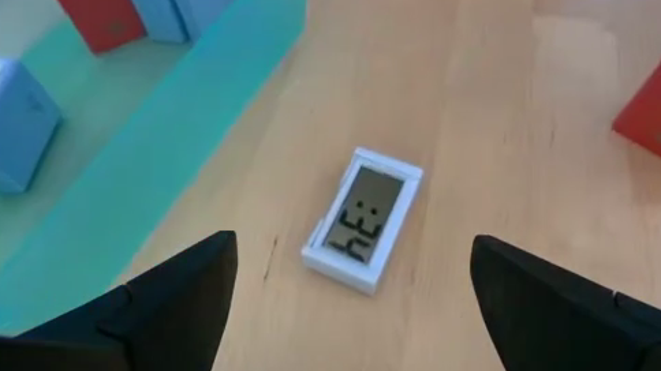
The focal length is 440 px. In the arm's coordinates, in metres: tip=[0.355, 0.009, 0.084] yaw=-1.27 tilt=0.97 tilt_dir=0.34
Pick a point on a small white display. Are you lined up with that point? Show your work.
Small white display: at (362, 221)
Spot straight below the gripper: (347, 348)
Offset right in the image: about 0.009 m
Offset up in the image: about 0.053 m
Image right, in the arm's axes = (cos(yaw), sin(yaw)) = (cos(-1.27), sin(-1.27)) = (0.296, -0.955)
Image up, in the arm's axes = (-sin(yaw), cos(yaw)) = (0.955, 0.296)
Move = offset right * image right + offset up * image up = 0.009 * (0.296, -0.955) + 0.053 * (0.955, 0.296) = (0.053, 0.007) m
Target = tip + move = (0.355, 0.009) + (0.053, 0.007) = (0.408, 0.016) m
Distance to move = sqrt(0.053^2 + 0.007^2) = 0.053 m
Lined up (within 0.02 m)? 0.053 >= 0.02, so no
